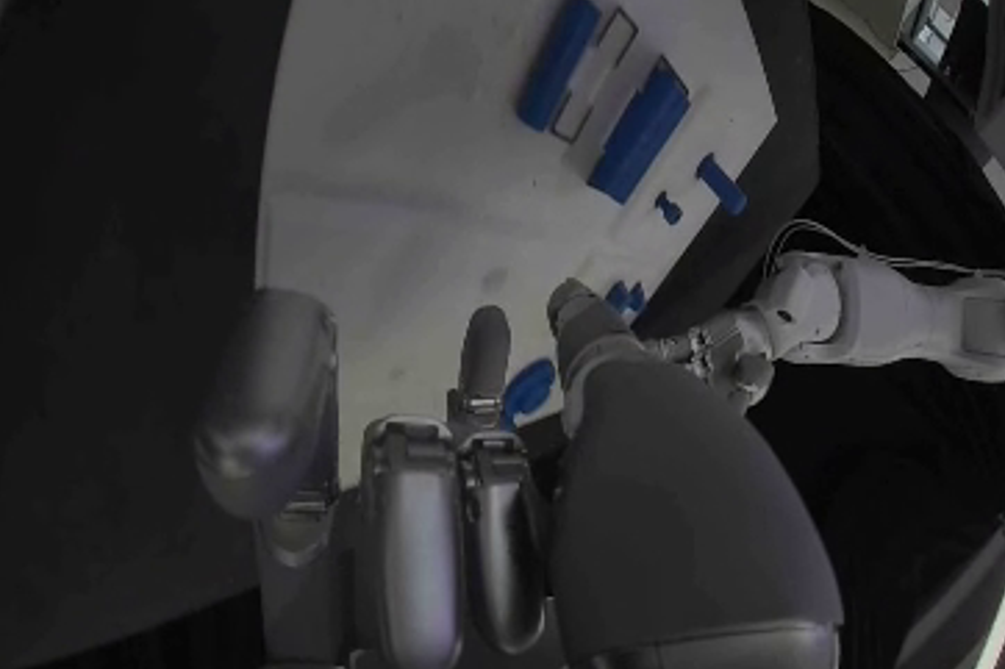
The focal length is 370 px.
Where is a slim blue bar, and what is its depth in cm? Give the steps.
Position in the image: (576, 26)
Endpoints: (529, 126), (586, 0)
Size in the image = sqrt((586 - 529)^2 + (126 - 0)^2) = 138 px
True size: about 5.1 cm
Distance from the camera = focal length * true size / size in the image = 370 * 5.1 / 138 = 13.7 cm
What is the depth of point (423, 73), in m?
0.119
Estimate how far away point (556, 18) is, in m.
0.130
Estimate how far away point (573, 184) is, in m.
0.215
